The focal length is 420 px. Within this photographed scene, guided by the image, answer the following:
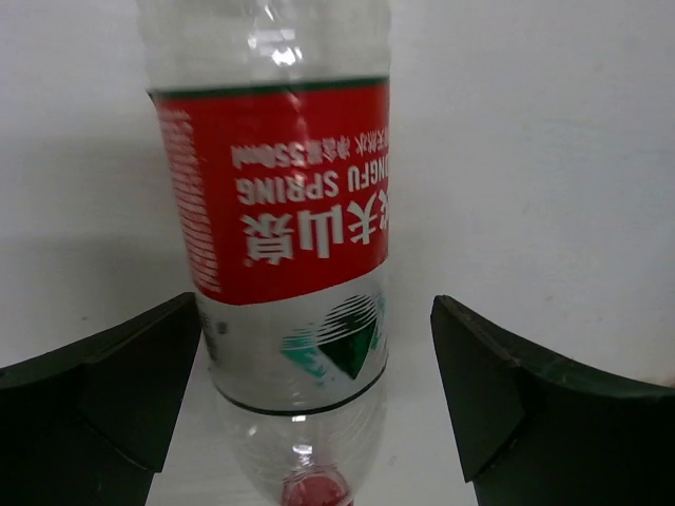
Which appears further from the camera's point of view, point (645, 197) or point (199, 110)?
point (645, 197)

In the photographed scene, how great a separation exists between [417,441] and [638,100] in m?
0.197

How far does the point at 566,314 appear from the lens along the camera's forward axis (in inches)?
8.58

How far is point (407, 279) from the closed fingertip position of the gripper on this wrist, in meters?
0.056

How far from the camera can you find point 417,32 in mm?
148

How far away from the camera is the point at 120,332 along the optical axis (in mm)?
104

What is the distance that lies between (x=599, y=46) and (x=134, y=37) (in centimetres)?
17.5

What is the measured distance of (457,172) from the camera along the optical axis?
0.565ft

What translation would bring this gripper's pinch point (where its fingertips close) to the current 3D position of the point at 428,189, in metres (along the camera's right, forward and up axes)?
(0.047, 0.023, 0.045)

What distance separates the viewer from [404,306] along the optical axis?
192 millimetres

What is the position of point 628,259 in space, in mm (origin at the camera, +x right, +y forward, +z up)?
(155, 213, -1)

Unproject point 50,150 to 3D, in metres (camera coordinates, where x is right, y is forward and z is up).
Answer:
(-0.093, 0.136, 0.035)

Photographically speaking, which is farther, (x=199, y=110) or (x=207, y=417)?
(x=207, y=417)

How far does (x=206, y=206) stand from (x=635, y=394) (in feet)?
0.302

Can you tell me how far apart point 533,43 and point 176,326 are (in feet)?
0.546

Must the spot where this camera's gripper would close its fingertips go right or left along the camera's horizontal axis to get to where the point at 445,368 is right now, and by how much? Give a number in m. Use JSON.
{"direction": "right", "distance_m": 0.042}

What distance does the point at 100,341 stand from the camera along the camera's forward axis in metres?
0.099

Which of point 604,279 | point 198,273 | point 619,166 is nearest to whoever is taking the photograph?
point 198,273

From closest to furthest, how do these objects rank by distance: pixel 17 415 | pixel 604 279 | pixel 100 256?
pixel 17 415, pixel 100 256, pixel 604 279

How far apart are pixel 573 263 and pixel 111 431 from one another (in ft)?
0.683

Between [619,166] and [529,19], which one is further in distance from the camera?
[619,166]

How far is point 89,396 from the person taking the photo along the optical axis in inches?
3.27

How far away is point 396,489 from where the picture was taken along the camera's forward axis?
0.788ft

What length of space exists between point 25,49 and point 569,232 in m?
0.226

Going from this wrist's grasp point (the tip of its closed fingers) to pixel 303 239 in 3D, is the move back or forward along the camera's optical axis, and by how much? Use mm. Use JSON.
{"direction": "back", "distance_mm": 44}

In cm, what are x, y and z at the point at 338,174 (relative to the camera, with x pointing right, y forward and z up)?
(0.2, 10.3, 2.1)

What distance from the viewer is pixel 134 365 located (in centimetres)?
10.1
